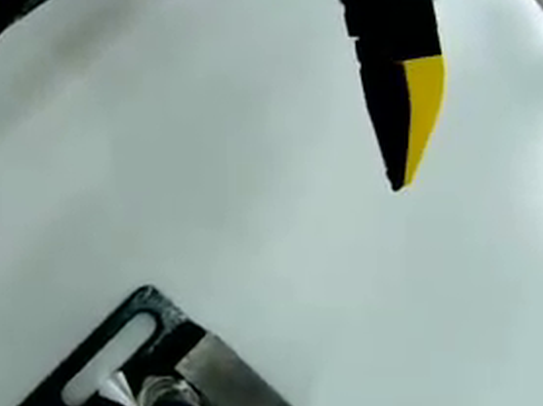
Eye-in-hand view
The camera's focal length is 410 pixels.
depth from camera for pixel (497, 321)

10.7 inches

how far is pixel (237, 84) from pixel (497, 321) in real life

9.8 inches

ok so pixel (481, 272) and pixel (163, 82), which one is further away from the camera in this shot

pixel (481, 272)

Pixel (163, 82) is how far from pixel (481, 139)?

10.1 inches

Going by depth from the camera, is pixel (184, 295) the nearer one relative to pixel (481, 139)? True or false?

true

